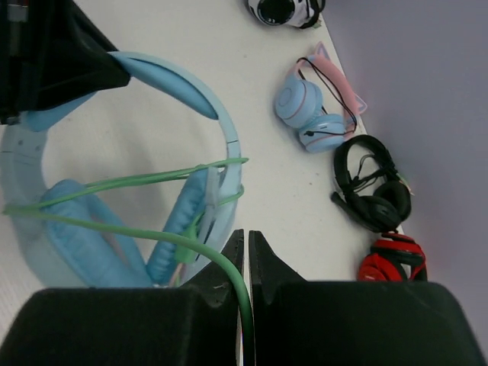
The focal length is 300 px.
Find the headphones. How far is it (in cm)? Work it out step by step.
Location: (382, 266)
Edges: (366, 257), (425, 257)
Size in the image = 425 - 366 = 59 px
Physical size: about 11.2 cm
Distance = focal length * physical size / size in the image = 300 * 11.2 / 59 = 56.9 cm
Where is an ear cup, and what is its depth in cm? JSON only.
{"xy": [102, 264], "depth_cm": 20.6}
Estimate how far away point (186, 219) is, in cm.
23.6
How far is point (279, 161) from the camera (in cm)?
53.3
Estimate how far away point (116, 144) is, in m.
0.405
